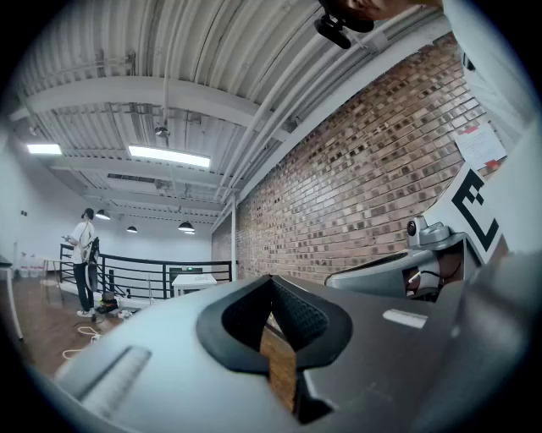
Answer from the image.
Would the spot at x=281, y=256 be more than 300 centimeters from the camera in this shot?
no
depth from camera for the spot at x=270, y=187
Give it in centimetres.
189
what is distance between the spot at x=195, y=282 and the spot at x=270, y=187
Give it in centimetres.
175
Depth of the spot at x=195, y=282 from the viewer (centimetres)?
148
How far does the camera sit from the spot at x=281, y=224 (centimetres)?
157
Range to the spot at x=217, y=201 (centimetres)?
445
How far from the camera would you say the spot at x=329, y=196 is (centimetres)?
104
